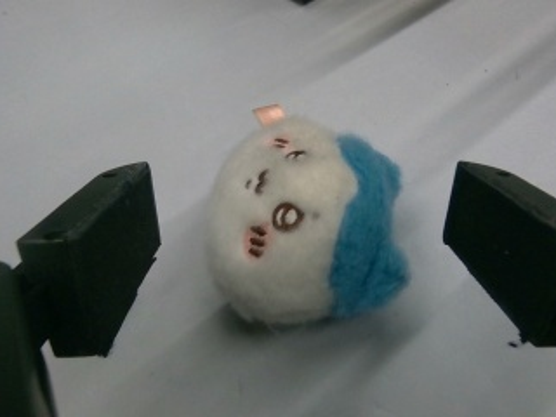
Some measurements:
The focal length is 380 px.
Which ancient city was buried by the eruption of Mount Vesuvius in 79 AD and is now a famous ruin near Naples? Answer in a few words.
Pompeii

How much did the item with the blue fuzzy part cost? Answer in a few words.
Can't tell from the photo.

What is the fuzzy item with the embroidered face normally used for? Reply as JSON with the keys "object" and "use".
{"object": "plush toy", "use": "playing, cuddling or decoration"}

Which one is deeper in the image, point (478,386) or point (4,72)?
point (4,72)

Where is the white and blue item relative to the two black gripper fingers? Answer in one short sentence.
It is on the pale surface, between the two black gripper fingers.

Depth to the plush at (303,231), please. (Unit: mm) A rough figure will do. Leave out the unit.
94

